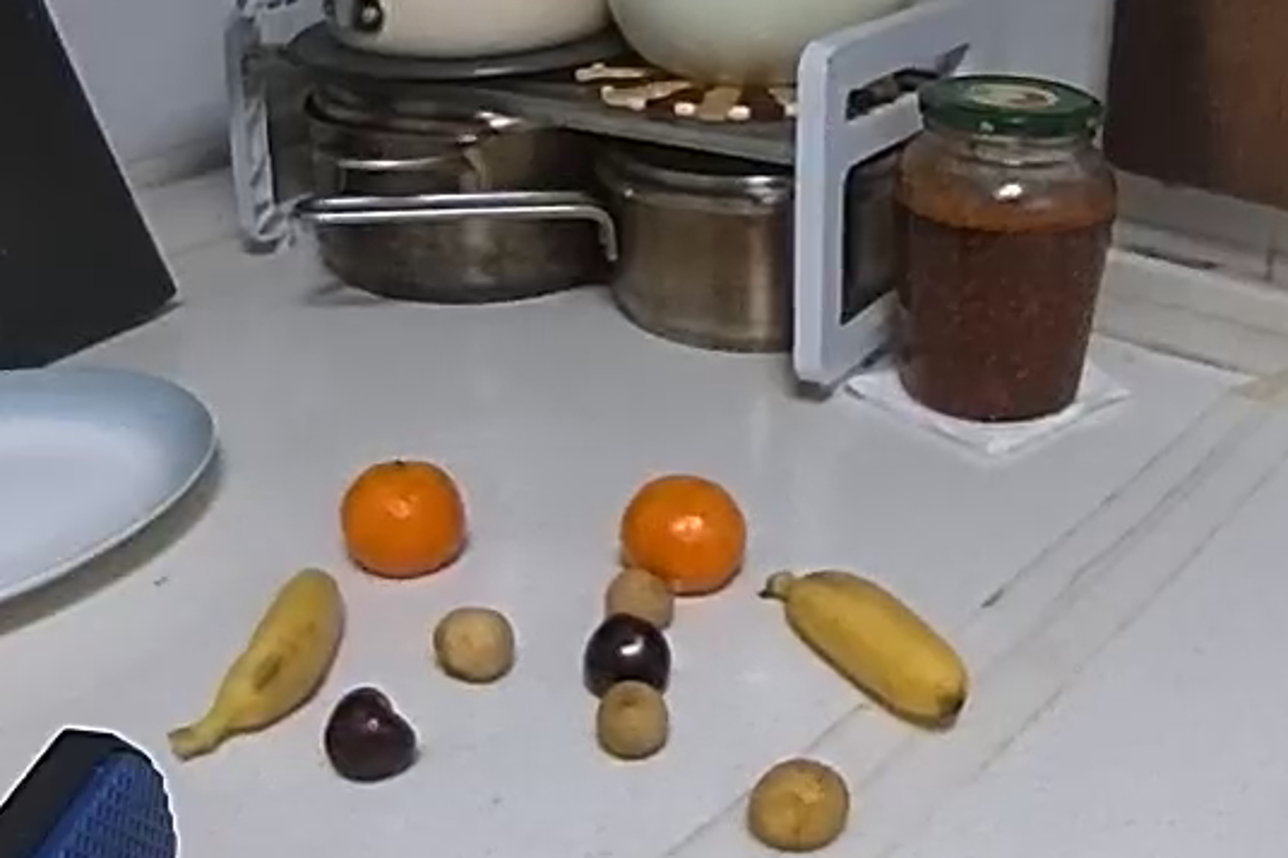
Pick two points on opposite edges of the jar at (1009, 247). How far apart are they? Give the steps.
True size ≈ 9.5 cm
Edges: (898, 246), (1112, 249)
Size in pixels = √((1112 - 898)² + (249 - 246)²) = 214 px
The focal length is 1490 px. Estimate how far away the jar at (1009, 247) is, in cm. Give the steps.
Depth = focal length · true size / size in pixels = 1490 · 9.5 / 214 = 66.1 cm
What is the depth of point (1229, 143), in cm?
68.2
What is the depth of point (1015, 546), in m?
0.573
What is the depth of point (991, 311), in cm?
64.6
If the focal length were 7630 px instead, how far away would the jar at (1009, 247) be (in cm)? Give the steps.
Depth = focal length · true size / size in pixels = 7630 · 9.5 / 214 = 338.7 cm
